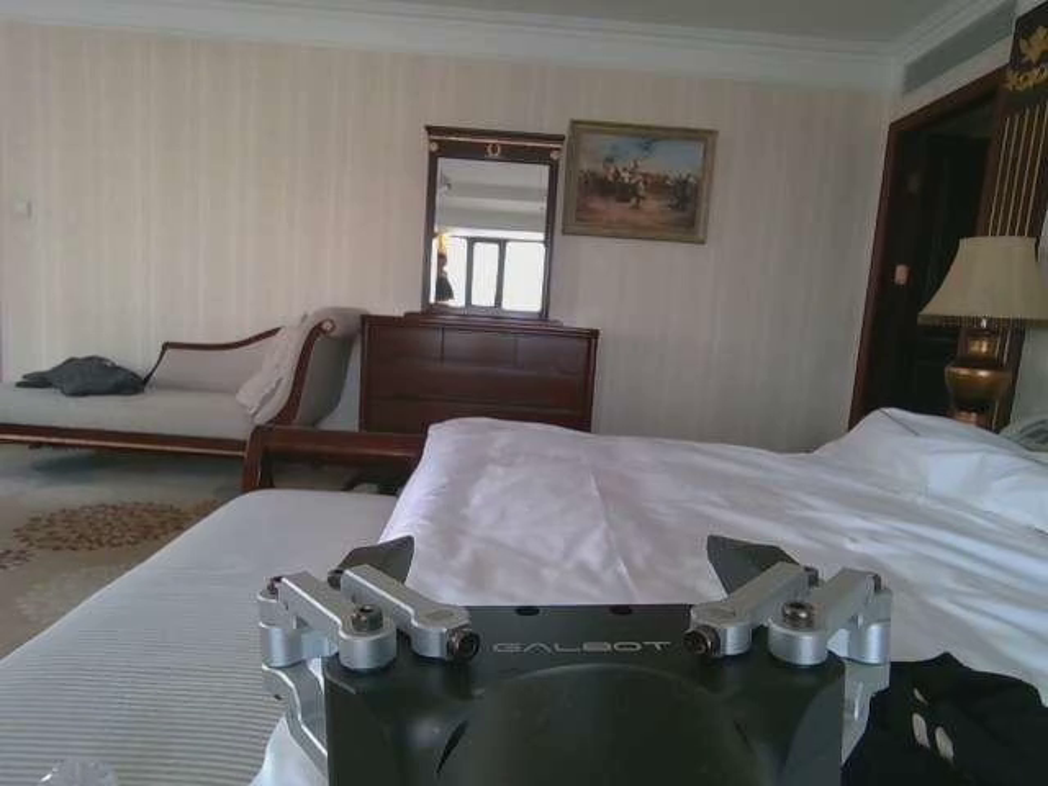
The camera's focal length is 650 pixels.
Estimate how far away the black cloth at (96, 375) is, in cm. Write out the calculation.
Actual span ≈ 58.5 cm
Edge pixels: (23, 375), (138, 375)
Span in the image = 138 - 23 = 115 px
Distance = focal length * actual span / span in the image = 650 * 58.5 / 115 = 330.7 cm
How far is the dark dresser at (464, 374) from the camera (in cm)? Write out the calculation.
Actual span ≈ 111.8 cm
Edge pixels: (362, 374), (593, 374)
Span in the image = 593 - 362 = 231 px
Distance = focal length * actual span / span in the image = 650 * 111.8 / 231 = 314.6 cm
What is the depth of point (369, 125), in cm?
340.7
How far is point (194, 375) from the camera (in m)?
3.452
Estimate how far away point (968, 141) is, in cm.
319.9
